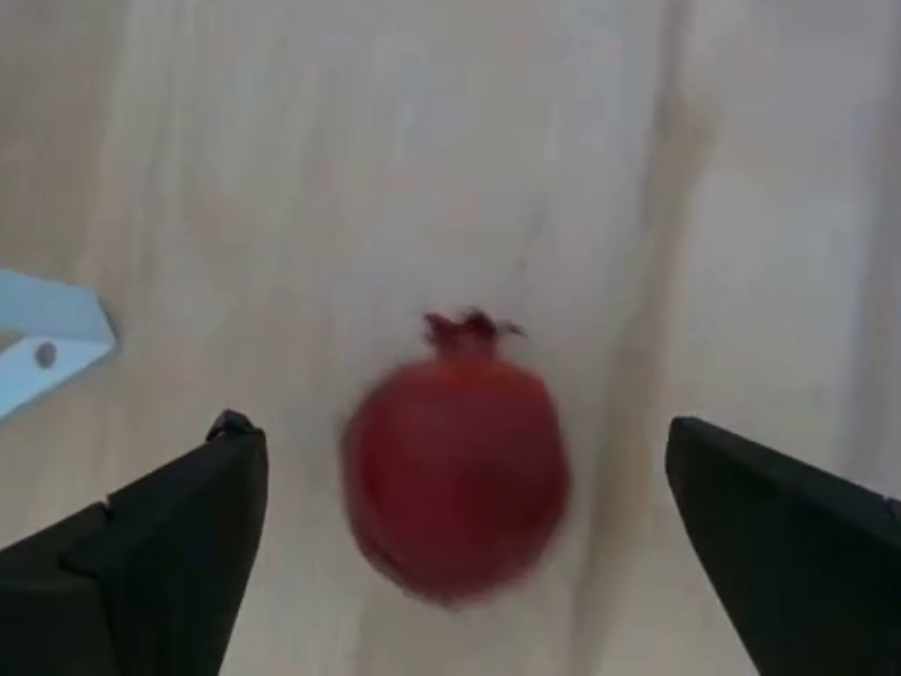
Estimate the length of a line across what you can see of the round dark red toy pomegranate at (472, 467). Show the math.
Real span ≈ 4.2 cm
Endpoints: (370, 391), (556, 530)
Apparent span = √((556 - 370)² + (530 - 391)²) = 232 px
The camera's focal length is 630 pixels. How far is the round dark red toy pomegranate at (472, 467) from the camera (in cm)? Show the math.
Depth = focal length × real span / apparent span = 630 × 4.2 / 232 = 11.4 cm
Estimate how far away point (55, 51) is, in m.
0.176
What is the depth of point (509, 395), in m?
0.113
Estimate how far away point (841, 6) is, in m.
0.139
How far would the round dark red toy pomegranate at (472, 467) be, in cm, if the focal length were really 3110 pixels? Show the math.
Depth = focal length × real span / apparent span = 3110 × 4.2 / 232 = 56.3 cm
